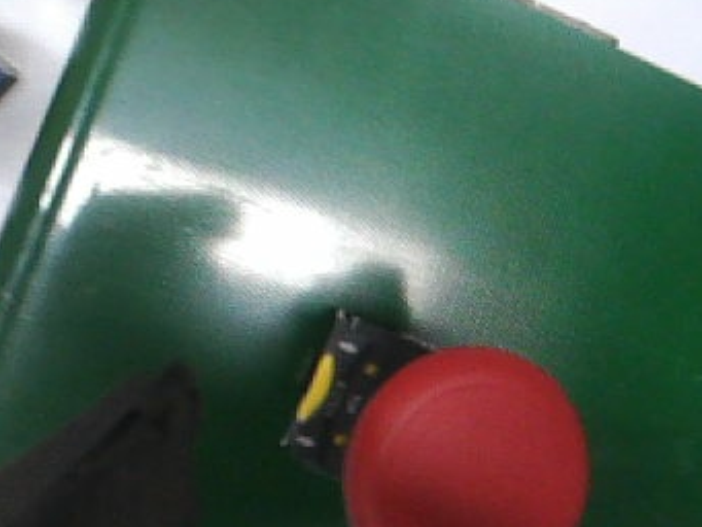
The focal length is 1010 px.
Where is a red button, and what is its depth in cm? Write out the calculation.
Position in the image: (468, 460)
Endpoints: (344, 476), (587, 476)
Size in pixels = 587 - 344 = 243 px
Physical size ≈ 3.7 cm
Distance from the camera = focal length × physical size / size in pixels = 1010 × 3.7 / 243 = 15.4 cm
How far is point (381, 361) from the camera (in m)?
0.194
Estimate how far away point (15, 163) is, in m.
0.265
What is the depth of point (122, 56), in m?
0.208
